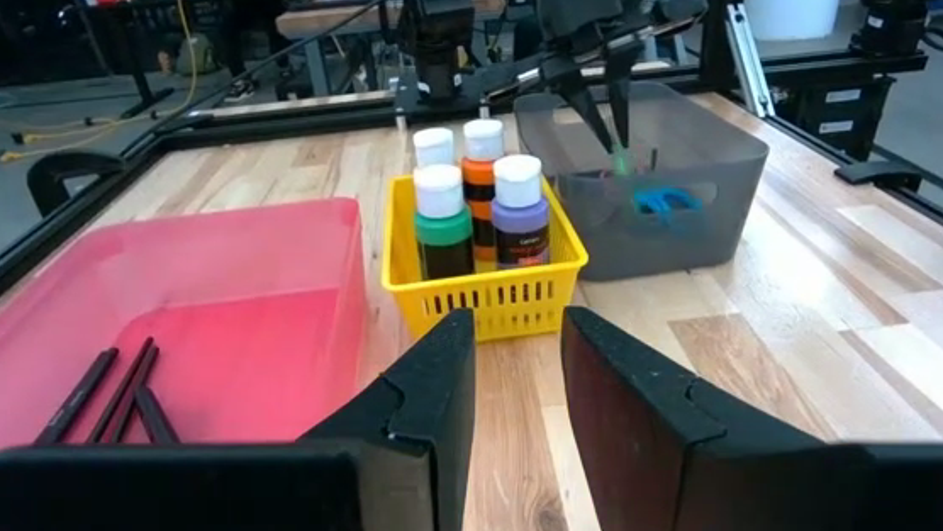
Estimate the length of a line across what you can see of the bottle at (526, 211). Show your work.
Actual size: about 3.2 cm
Edge pixels: (492, 211), (548, 211)
Size in pixels = 548 - 492 = 56 px
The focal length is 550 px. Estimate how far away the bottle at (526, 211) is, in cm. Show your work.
Distance = focal length * actual size / size in pixels = 550 * 3.2 / 56 = 31.4 cm
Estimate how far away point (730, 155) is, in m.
0.390
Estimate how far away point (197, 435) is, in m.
0.292
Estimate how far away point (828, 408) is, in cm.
27.0
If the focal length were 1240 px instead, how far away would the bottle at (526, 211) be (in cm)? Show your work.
Distance = focal length * actual size / size in pixels = 1240 * 3.2 / 56 = 70.9 cm
